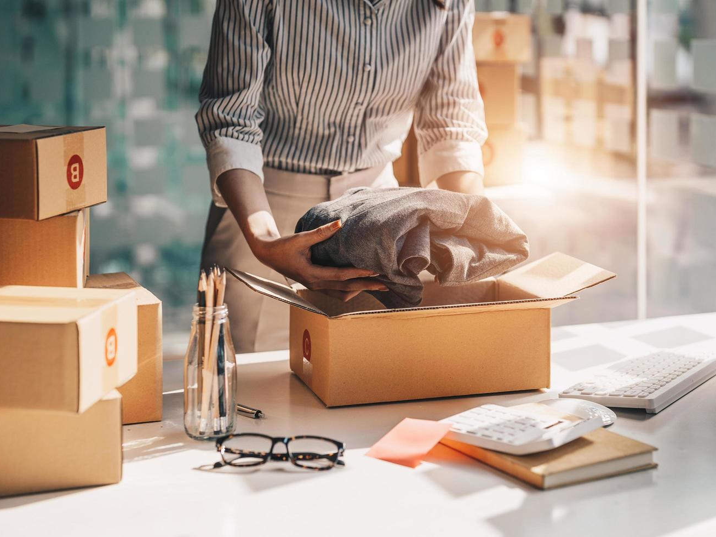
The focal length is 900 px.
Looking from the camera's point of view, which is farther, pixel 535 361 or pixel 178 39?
pixel 178 39

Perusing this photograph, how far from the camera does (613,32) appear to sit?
120 inches

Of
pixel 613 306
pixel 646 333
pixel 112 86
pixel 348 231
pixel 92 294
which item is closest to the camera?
pixel 92 294

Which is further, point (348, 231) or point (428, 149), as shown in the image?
point (428, 149)

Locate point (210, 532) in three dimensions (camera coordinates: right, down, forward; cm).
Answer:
(-13, 23, 80)

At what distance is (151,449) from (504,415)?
39 centimetres

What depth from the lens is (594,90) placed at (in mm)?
3114

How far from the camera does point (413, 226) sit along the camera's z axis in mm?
1072

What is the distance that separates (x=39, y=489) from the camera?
34.9 inches

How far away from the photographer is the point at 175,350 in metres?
2.99

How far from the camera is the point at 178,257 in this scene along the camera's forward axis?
10.0 feet

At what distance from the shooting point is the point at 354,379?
1.13 m

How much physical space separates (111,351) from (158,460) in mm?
157

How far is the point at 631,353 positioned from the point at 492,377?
33 cm

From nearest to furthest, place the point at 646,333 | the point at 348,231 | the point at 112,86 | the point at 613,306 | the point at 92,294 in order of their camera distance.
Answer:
the point at 92,294 < the point at 348,231 < the point at 646,333 < the point at 112,86 < the point at 613,306

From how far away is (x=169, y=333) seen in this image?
3069 millimetres

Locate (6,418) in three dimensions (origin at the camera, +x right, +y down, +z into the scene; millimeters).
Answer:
(-336, 143, 874)

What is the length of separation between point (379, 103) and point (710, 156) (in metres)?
1.64

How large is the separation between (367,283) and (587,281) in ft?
0.98

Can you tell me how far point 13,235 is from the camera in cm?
100

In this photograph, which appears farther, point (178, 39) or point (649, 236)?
point (649, 236)

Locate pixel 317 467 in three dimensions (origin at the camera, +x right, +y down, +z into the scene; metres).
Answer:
(-0.04, 0.21, 0.94)

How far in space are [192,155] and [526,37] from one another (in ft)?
3.78
